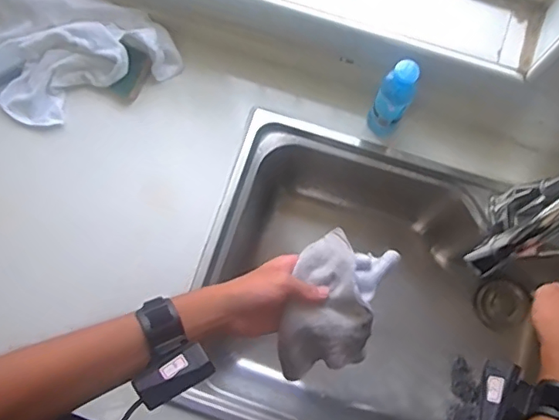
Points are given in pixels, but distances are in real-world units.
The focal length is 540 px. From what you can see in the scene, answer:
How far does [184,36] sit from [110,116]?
0.17m

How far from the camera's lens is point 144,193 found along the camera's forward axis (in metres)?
0.89

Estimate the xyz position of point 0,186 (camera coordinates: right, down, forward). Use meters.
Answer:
(-0.448, -0.038, 0.861)

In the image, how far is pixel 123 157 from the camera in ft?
2.89

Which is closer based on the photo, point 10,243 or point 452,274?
point 10,243

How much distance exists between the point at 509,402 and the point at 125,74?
683 mm

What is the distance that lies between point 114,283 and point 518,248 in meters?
0.66

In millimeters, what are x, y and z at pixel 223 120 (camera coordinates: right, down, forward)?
(-91, -146, 870)

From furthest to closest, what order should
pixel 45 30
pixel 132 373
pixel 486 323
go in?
1. pixel 486 323
2. pixel 45 30
3. pixel 132 373

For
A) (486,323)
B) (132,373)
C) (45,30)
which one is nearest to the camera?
(132,373)

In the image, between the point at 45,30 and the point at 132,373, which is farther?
the point at 45,30

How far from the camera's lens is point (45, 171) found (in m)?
0.87

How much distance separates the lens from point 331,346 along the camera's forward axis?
0.57 metres

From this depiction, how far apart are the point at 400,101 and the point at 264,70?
0.926ft

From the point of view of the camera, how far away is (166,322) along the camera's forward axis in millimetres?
507

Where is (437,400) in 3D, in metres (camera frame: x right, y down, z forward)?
(0.276, 0.333, 0.939)

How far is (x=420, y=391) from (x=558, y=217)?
60.6 centimetres

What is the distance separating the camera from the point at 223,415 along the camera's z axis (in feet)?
2.53

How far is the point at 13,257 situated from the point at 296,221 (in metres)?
0.50

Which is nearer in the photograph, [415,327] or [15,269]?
[15,269]

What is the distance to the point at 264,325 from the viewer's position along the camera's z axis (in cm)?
56.3

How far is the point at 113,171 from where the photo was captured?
88.5cm

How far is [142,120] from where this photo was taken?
0.86m
